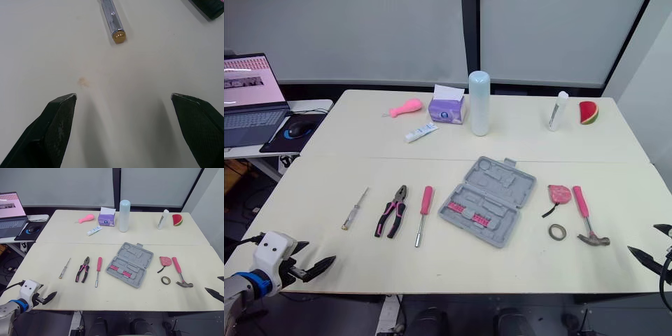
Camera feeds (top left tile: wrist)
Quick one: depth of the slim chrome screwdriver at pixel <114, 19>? approx. 14.6 centimeters
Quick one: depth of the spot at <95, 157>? approx. 11.6 centimeters
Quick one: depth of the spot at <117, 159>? approx. 11.3 centimeters
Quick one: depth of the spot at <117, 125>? approx. 12.1 centimeters
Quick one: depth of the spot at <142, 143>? approx. 11.2 centimeters
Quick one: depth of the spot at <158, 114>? approx. 11.7 centimeters
